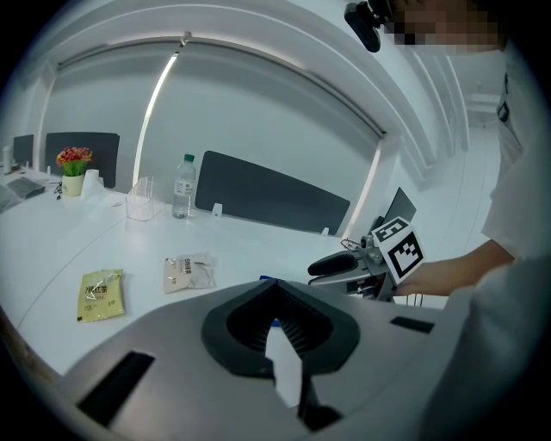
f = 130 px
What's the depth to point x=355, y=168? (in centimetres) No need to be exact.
Around 97 cm

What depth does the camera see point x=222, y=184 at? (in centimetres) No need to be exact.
Around 48 cm

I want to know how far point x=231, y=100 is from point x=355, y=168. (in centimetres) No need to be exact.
Around 104 cm

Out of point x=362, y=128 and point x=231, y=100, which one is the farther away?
Point x=362, y=128

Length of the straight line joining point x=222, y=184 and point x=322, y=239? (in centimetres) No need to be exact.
Around 57 cm

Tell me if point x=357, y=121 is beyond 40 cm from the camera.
Yes

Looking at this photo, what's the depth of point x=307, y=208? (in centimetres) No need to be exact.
Around 64 cm

